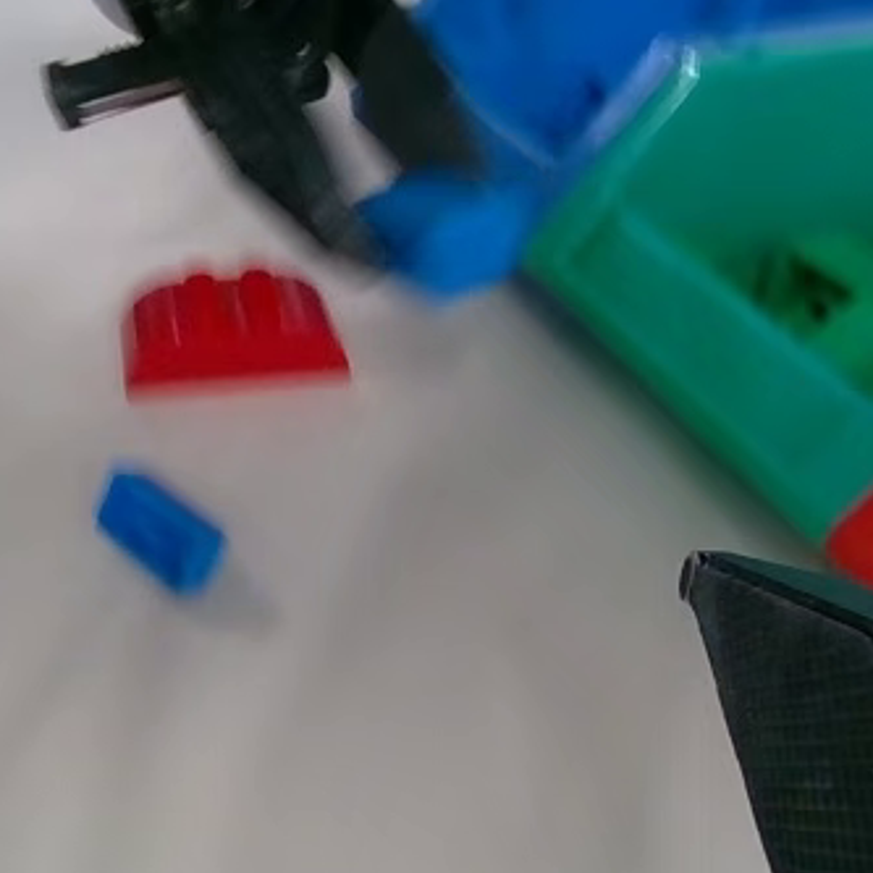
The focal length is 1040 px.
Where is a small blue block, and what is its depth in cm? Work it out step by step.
Pixel: (148, 517)
Edges: (107, 490), (214, 574)
Size in pixels = sqrt((214 - 107)^2 + (574 - 490)^2) = 136 px
Physical size ≈ 3.2 cm
Depth = focal length * physical size / size in pixels = 1040 * 3.2 / 136 = 24.5 cm
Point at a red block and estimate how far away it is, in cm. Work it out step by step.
Pixel: (200, 331)
Edges: (125, 338), (328, 319)
Size in pixels = sqrt((328 - 125)^2 + (338 - 319)^2) = 204 px
Physical size ≈ 5.7 cm
Depth = focal length * physical size / size in pixels = 1040 * 5.7 / 204 = 29.1 cm
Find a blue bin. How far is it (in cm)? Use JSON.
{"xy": [554, 30], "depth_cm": 36.8}
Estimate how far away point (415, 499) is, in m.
0.26
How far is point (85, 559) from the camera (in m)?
0.24
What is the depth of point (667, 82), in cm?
26.9
